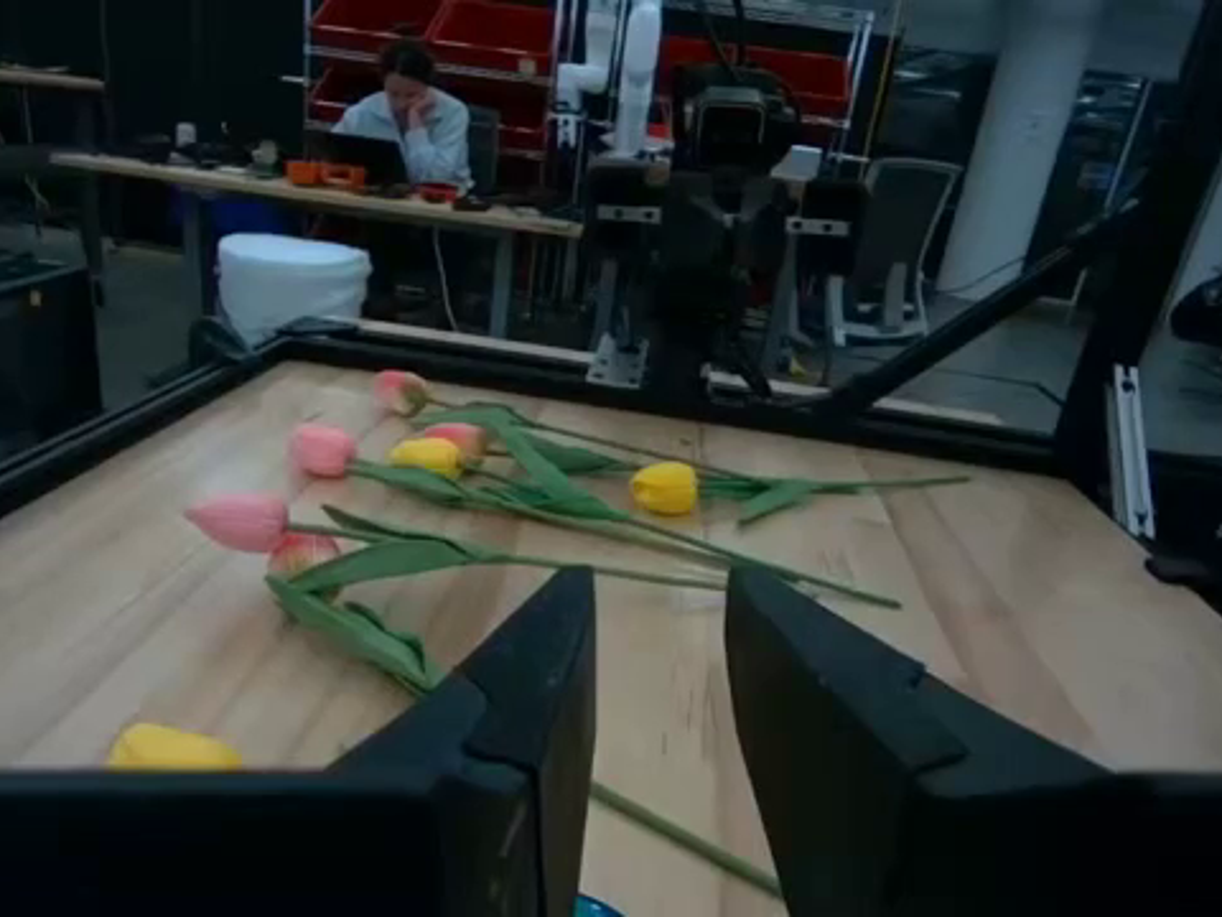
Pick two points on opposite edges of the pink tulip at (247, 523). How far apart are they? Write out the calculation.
Real size ≈ 4.6 cm
Edges: (194, 523), (286, 523)
Size in pixels = 286 - 194 = 92 px
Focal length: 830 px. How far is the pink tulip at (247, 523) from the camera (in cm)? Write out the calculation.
Depth = focal length × real size / size in pixels = 830 × 4.6 / 92 = 41.5 cm
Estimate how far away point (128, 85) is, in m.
3.612
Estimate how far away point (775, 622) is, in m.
0.087
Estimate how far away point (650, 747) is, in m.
0.348
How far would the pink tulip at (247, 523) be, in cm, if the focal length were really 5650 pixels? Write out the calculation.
Depth = focal length × real size / size in pixels = 5650 × 4.6 / 92 = 282.5 cm
